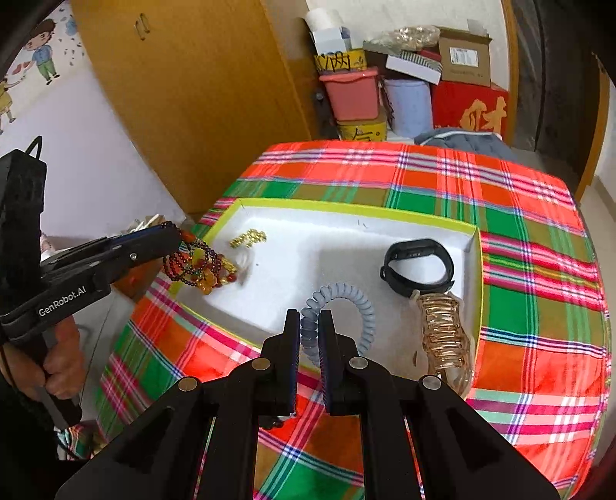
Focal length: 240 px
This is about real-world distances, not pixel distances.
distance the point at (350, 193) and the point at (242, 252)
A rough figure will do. 15 cm
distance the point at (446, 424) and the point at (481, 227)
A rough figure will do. 24 cm
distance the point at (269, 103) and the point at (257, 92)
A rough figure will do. 5 cm
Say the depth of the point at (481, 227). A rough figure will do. 21 cm
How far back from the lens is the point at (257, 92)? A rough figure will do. 58 cm
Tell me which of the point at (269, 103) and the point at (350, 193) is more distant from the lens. The point at (269, 103)
